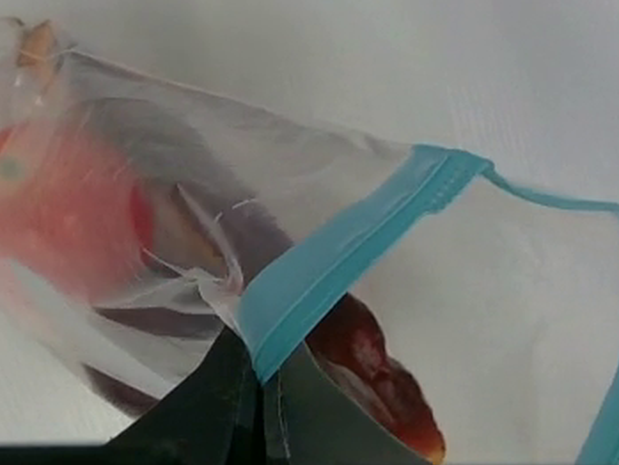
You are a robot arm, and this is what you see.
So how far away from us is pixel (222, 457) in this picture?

Maybe 7.2 centimeters.

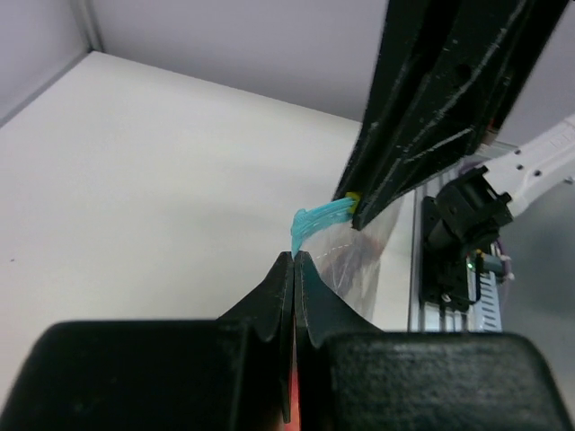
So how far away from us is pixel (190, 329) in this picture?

Maybe 3.4 centimeters.

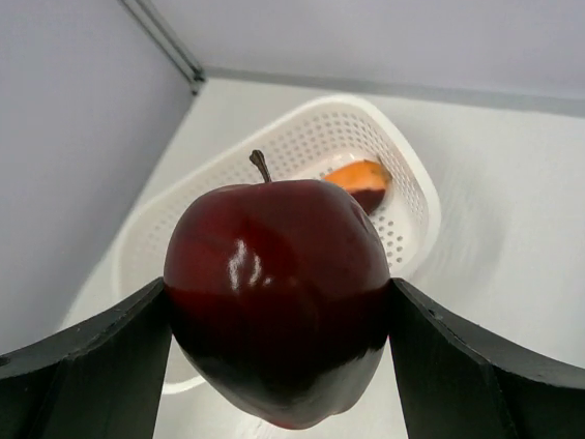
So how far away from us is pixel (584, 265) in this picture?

Maybe 36.5 centimeters.

